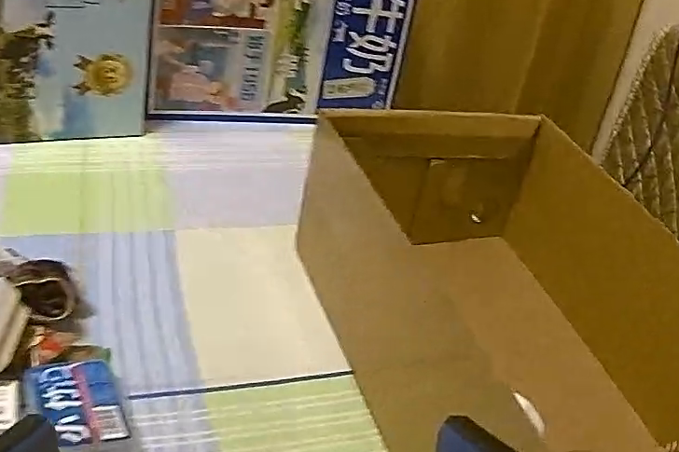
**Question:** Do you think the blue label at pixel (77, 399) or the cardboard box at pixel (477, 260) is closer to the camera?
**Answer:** Pretty sure it's the blue label.

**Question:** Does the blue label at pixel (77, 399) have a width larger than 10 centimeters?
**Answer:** No

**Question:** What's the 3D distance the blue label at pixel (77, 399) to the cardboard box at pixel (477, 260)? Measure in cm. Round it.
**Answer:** I get 38 centimeters.

